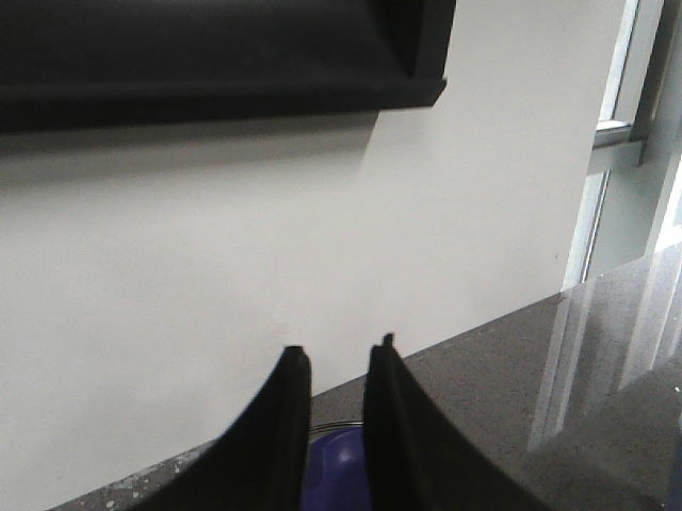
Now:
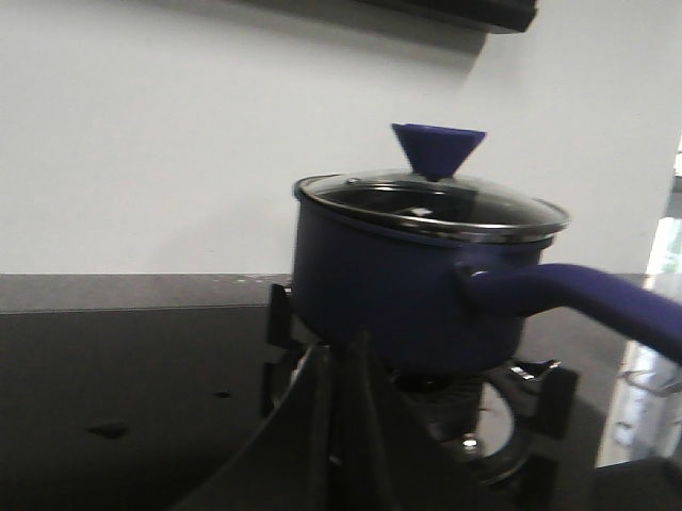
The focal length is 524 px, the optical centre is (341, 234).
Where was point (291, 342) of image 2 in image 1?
out of view
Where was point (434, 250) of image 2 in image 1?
out of view
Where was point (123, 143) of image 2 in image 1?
out of view
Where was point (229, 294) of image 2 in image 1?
out of view
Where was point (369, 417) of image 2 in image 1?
on the gripper
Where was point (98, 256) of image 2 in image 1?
out of view
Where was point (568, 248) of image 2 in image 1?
[489, 300]
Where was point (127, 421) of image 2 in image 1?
out of view
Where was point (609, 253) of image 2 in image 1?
[527, 288]
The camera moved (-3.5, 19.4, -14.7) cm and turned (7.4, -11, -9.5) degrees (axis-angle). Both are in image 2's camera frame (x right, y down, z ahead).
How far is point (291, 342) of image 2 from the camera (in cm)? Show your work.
Match in image 1: out of view, so can't triangulate
Estimated depth: about 40.1 cm
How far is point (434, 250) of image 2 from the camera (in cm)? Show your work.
Match in image 1: out of view, so can't triangulate
Estimated depth: about 28.0 cm
